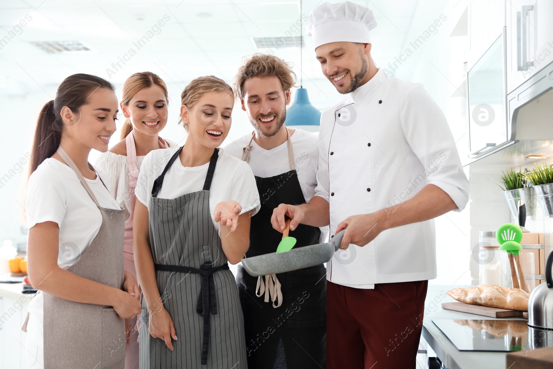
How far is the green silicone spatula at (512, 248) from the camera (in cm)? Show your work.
Endpoints: (509, 223), (513, 287)
Real span ≈ 24.6 cm
Apparent span = √((513 - 509)² + (287 - 223)²) = 64 px
Focal length ≈ 420 px
Depth = focal length · real span / apparent span = 420 · 24.6 / 64 = 161.4 cm
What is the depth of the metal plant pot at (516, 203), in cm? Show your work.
Endpoints: (517, 188), (517, 218)
Real span ≈ 14.0 cm
Apparent span = 218 - 188 = 30 px
Depth = focal length · real span / apparent span = 420 · 14.0 / 30 = 196.0 cm
